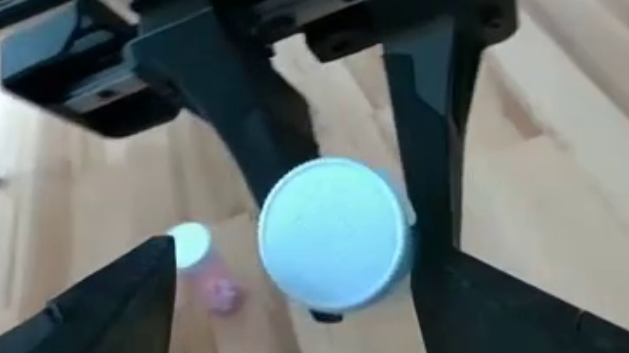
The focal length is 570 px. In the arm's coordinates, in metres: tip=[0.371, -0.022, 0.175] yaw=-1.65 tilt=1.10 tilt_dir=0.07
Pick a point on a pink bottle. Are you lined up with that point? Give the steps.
Pink bottle: pixel (201, 266)
Spot straight below the gripper: (305, 265)
Error right in the image ~ -0.079 m
Error up in the image ~ 0.092 m
Image right, in the arm's axes = (cos(yaw), sin(yaw)) = (cos(-1.65), sin(-1.65)) = (-0.079, -0.997)
Image up, in the arm's axes = (-sin(yaw), cos(yaw)) = (0.997, -0.079)
Move = error right * image right + error up * image up = -0.079 * (-0.079, -0.997) + 0.092 * (0.997, -0.079) = (0.098, 0.071) m
New position = tip + move = (0.371, -0.022) + (0.098, 0.071) = (0.469, 0.049) m
Length of the move = sqrt(0.098**2 + 0.071**2) = 0.121 m
Lined up (within 0.02 m)? 0.121 >= 0.02, so no
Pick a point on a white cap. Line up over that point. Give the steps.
White cap: pixel (189, 233)
Spot straight below the gripper: (305, 265)
Error right in the image ~ -0.083 m
Error up in the image ~ 0.107 m
Image right, in the arm's axes = (cos(yaw), sin(yaw)) = (cos(-1.65), sin(-1.65)) = (-0.079, -0.997)
Image up, in the arm's axes = (-sin(yaw), cos(yaw)) = (0.997, -0.079)
Move = error right * image right + error up * image up = -0.083 * (-0.079, -0.997) + 0.107 * (0.997, -0.079) = (0.113, 0.074) m
New position = tip + move = (0.371, -0.022) + (0.113, 0.074) = (0.484, 0.052) m
Length of the move = sqrt(0.113**2 + 0.074**2) = 0.135 m
Lined up before moving (within 0.02 m)? 0.135 >= 0.02, so no
